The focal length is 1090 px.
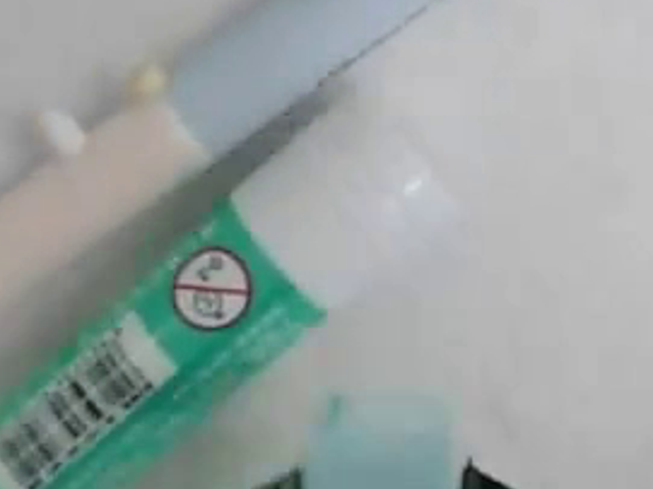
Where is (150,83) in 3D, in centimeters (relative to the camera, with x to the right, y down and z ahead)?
(-2.3, -2.1, 14.6)

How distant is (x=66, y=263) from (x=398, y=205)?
1.78 inches

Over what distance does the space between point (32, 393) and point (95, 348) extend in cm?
1.1

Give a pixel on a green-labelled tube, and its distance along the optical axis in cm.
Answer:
(153,362), 14.0 cm

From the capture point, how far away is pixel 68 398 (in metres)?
0.144

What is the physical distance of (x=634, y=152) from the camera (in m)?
0.150

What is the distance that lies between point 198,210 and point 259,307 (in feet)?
0.069

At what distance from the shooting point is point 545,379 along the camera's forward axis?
6.21 inches

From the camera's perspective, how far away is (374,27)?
140 millimetres

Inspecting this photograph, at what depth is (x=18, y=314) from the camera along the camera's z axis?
15.4cm

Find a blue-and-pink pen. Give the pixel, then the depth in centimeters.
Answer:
(321, 6), 14.1 centimeters

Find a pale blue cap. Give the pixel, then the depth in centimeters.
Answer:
(381, 473), 11.5 centimeters

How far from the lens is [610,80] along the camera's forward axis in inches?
5.82

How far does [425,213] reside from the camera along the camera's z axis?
14.6cm

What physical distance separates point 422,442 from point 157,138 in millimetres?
54

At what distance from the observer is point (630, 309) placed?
0.155 meters

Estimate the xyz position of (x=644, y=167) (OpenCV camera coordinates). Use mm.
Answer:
(45, -11, 151)
